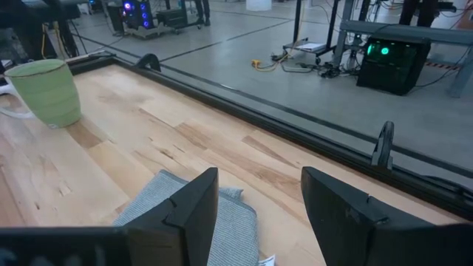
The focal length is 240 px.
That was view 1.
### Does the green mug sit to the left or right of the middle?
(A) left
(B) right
A

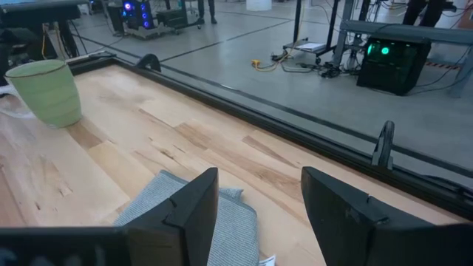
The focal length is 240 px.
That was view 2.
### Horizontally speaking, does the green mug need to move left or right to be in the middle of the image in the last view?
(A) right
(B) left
A

